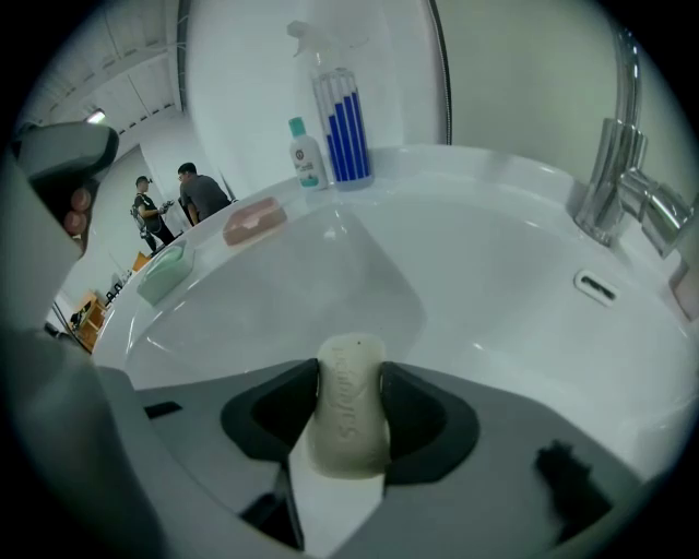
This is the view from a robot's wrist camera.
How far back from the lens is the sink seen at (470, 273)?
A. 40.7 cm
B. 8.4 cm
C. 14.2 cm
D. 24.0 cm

C. 14.2 cm

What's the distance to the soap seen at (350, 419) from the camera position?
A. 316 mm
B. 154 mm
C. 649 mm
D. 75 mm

D. 75 mm

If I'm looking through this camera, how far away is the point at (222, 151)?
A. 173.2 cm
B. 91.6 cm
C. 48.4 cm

B. 91.6 cm

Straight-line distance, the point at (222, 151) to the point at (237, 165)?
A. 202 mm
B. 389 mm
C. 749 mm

B. 389 mm

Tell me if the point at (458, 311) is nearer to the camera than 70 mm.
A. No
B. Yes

A. No

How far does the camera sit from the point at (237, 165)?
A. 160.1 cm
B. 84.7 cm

B. 84.7 cm

